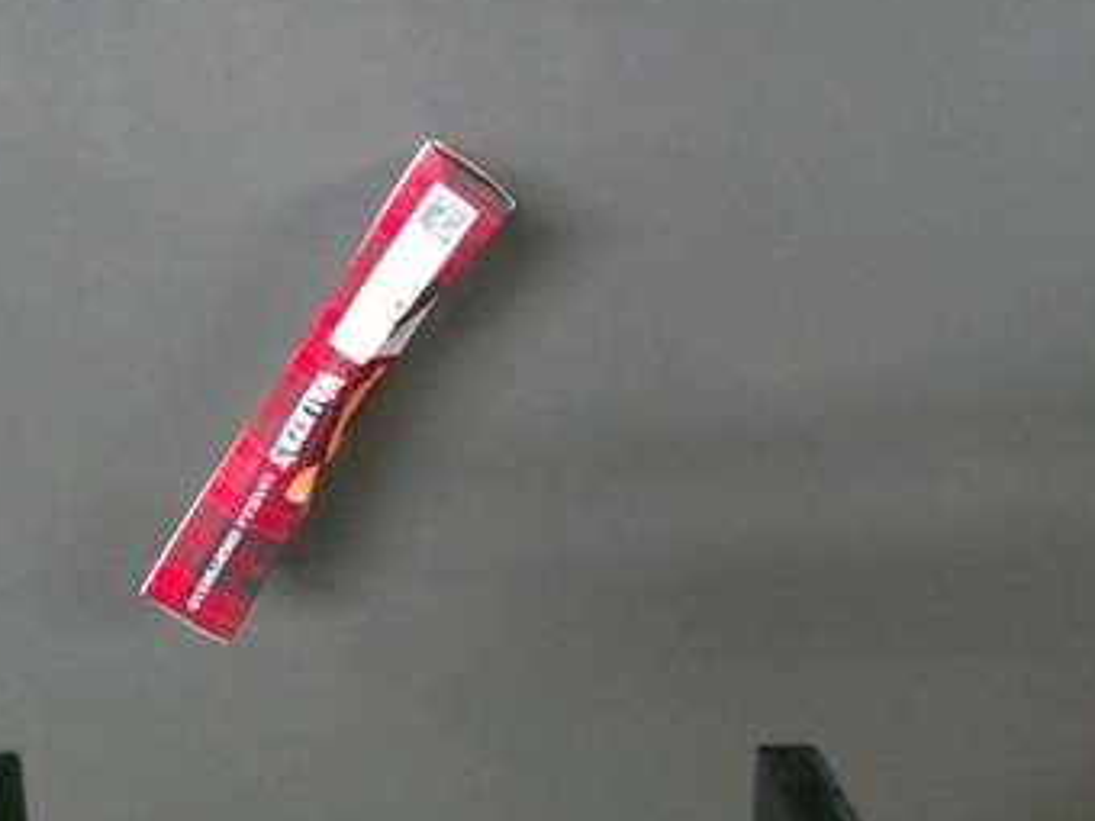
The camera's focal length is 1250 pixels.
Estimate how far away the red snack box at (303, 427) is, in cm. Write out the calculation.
Actual size ~ 22.0 cm
Endpoints: (178, 620), (476, 164)
Size in pixels = sqrt((476 - 178)**2 + (620 - 164)**2) = 545 px
Depth = focal length * actual size / size in pixels = 1250 * 22.0 / 545 = 50.5 cm
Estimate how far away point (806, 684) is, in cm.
59.5
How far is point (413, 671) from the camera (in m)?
0.589
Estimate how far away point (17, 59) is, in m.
0.543
